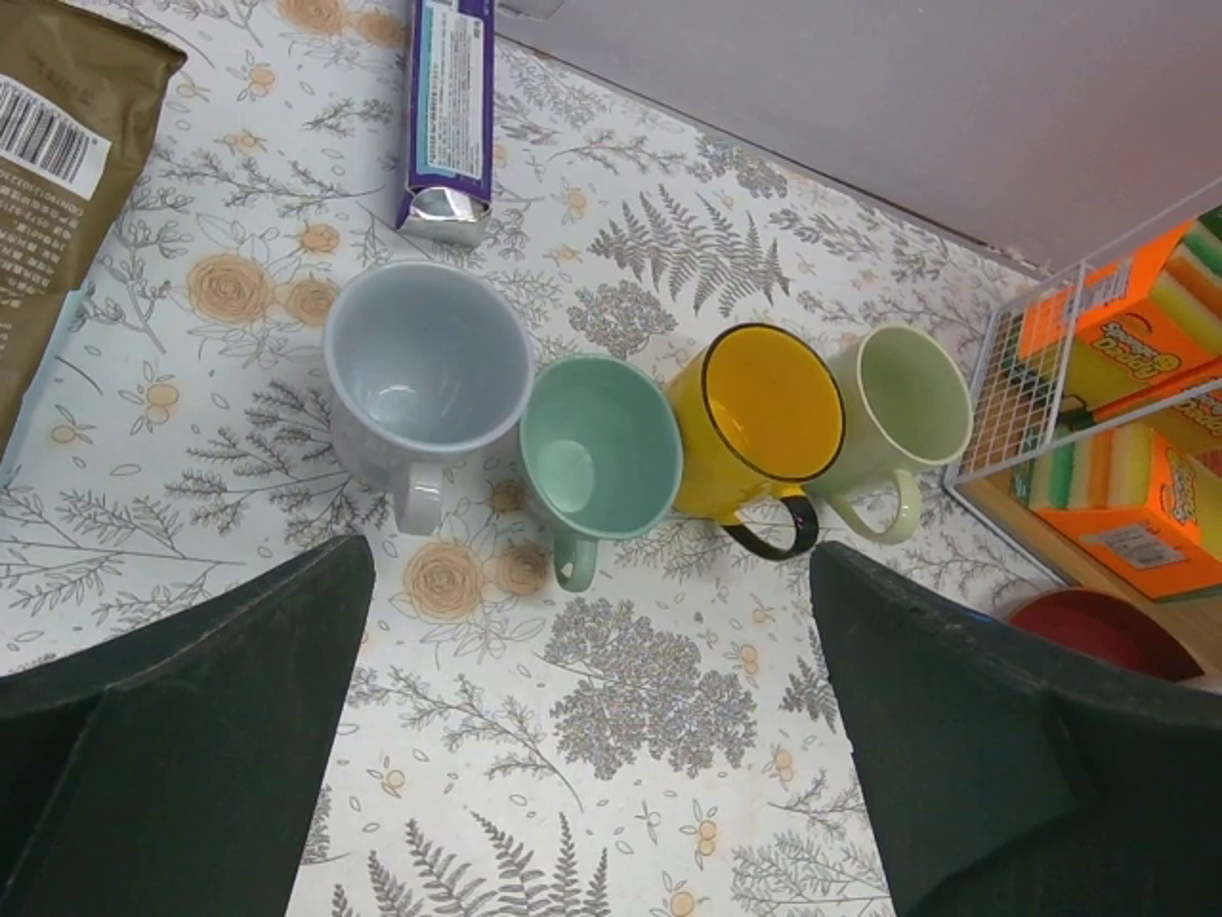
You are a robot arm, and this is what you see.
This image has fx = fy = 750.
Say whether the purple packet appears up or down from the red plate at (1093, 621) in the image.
up
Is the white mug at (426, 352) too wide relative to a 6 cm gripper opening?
Yes
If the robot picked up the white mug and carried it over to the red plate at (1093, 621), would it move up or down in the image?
down
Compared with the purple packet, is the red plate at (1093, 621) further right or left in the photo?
right
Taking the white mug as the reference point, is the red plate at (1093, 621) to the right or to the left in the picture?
right
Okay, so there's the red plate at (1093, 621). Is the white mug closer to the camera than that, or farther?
closer
